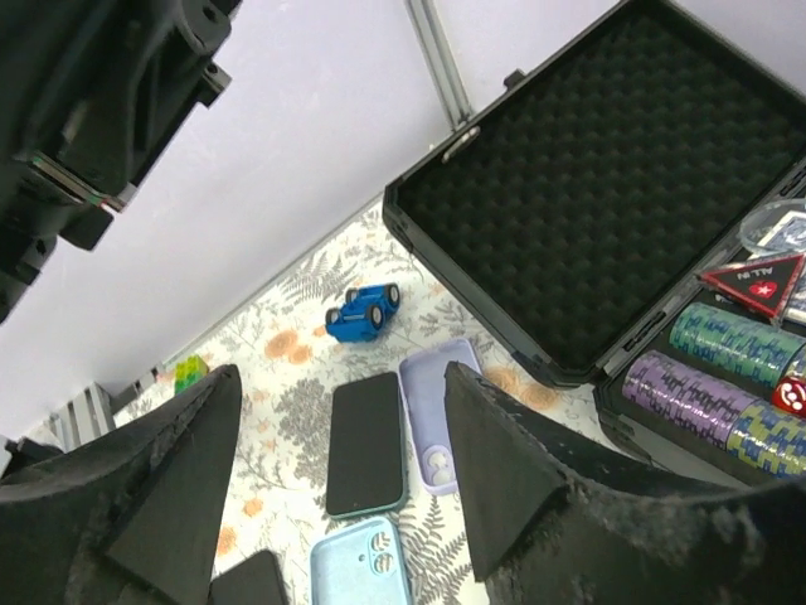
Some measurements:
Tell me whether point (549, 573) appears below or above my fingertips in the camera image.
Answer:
below
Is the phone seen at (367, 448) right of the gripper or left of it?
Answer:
right
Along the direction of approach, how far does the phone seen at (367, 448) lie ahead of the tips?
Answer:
5.3 inches
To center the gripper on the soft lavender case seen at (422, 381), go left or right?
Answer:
right
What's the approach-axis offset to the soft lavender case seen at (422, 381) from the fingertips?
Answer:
7.7 inches
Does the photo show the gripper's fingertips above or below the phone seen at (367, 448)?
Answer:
above
